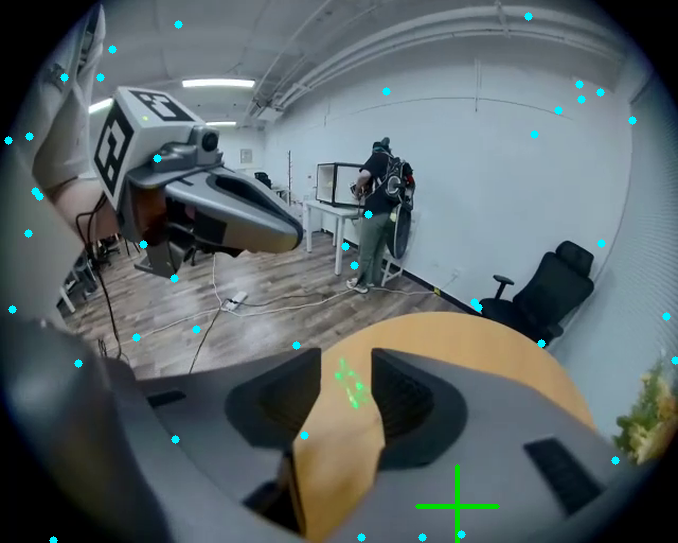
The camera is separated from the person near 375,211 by 4.2 feet.
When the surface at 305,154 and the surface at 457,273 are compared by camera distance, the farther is the surface at 305,154.
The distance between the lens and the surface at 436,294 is 5.9 feet.
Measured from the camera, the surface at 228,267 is 6.1 feet away.
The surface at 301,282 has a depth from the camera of 5.8 feet.
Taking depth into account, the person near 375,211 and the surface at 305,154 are 9.6 feet apart.
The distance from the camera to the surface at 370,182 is 4.2 feet.
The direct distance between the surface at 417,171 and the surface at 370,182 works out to 2.4 feet.
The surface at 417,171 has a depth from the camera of 5.0 feet.
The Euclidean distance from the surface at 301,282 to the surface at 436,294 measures 5.4 feet.
